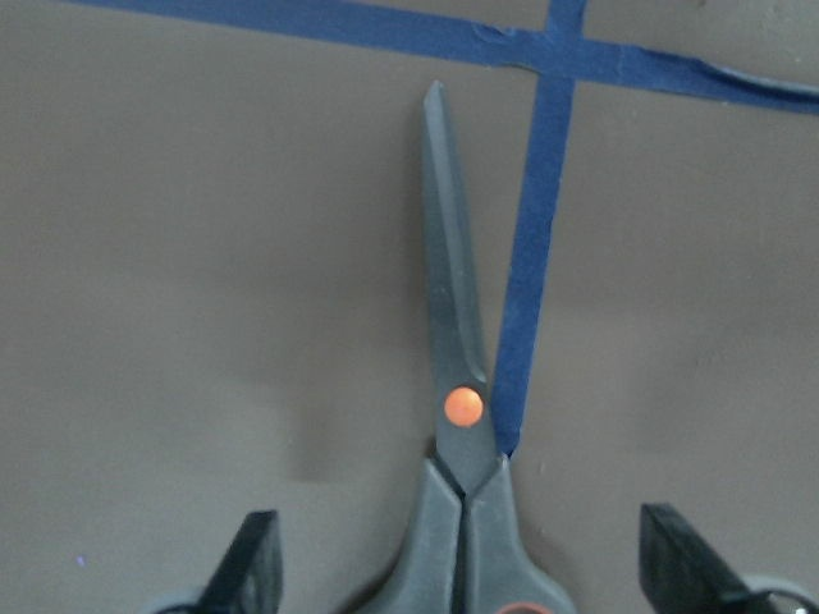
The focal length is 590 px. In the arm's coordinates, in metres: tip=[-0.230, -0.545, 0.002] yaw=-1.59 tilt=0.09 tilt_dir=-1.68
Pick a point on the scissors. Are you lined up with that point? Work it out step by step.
Scissors: pixel (465, 563)
Going straight down, the gripper lands at: (456, 522)
Gap right in the picture ≈ 0.002 m
Gap up in the picture ≈ -0.012 m
Picture right, in the arm's axes = (cos(yaw), sin(yaw)) = (cos(-1.59), sin(-1.59)) = (-0.019, -1.000)
Picture up, in the arm's axes = (-sin(yaw), cos(yaw)) = (1.000, -0.019)
Move = gap right · picture right + gap up · picture up = 0.002 · (-0.019, -1.000) + (-0.012) · (1.000, -0.019) = (-0.012, -0.002) m
New position = tip + move = (-0.230, -0.545) + (-0.012, -0.002) = (-0.242, -0.547) m
Distance to move = √((-0.012)² + (-0.002)²) = 0.012 m
Lined up (within 0.02 m)? 0.012 < 0.02, so yes
